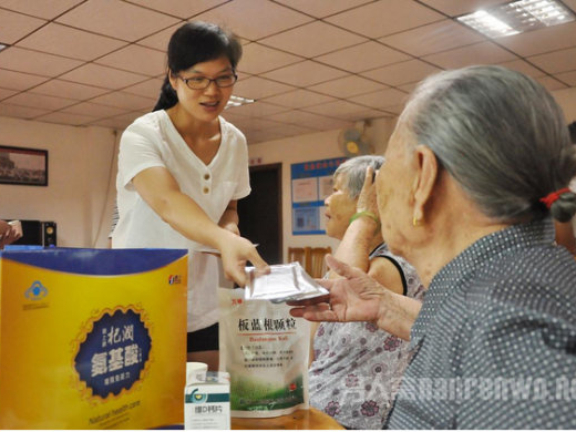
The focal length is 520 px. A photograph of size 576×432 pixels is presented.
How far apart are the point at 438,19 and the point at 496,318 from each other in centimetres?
338

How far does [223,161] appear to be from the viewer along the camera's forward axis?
58.3 inches

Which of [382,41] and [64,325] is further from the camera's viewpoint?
[382,41]

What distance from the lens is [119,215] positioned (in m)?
1.43

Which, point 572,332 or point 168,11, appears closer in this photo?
point 572,332

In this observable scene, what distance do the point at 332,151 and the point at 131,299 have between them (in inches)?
252

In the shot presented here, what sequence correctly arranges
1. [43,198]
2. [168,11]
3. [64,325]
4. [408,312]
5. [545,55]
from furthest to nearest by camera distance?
[43,198]
[545,55]
[168,11]
[408,312]
[64,325]

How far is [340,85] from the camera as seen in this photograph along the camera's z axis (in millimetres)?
4993

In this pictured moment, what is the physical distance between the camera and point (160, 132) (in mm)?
1362

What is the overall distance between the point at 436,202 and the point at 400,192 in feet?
0.31

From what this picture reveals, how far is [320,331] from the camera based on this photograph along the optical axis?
1.66m

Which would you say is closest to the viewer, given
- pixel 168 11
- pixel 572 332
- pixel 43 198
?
pixel 572 332

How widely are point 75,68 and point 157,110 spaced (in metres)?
3.30

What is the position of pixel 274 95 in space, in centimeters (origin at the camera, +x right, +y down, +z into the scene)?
(-14, -123, 531)

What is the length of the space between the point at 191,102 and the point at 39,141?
5.79m

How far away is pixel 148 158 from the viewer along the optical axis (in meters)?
1.28

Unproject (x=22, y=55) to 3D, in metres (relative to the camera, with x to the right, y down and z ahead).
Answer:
(-2.08, -1.26, 4.05)

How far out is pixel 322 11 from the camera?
3.35 metres

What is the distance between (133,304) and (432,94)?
55 cm

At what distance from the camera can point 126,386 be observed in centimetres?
76

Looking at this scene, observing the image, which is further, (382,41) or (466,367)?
(382,41)

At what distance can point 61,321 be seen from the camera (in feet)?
2.19

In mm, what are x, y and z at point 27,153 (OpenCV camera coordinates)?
(-3169, -760, 6258)
